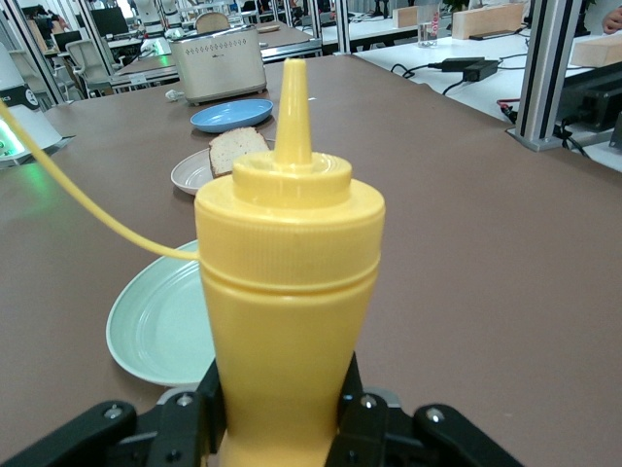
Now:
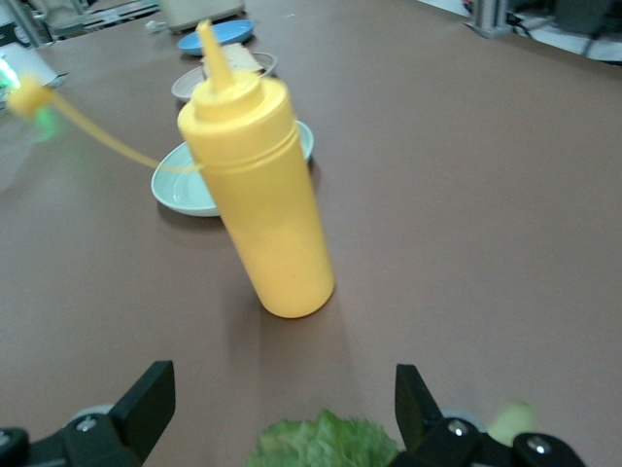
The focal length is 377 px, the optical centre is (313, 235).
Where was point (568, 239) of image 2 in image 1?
out of view
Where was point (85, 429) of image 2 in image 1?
on the gripper
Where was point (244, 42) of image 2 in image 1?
[258, 124]
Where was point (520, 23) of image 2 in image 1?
[570, 137]
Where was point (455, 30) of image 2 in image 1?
[495, 137]
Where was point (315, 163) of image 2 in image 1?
hidden
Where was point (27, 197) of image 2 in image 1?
out of view
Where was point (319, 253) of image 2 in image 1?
out of view
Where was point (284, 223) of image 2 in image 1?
out of view
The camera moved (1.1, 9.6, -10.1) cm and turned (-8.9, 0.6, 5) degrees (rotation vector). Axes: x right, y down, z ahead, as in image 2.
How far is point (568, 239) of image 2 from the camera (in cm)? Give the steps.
Same point in image 1: out of view, so can't triangulate
Depth by eye ≈ 29.3 cm
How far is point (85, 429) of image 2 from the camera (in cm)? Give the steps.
Same point in image 1: it moves with the camera, so can't triangulate
Depth by eye ≈ 10.2 cm
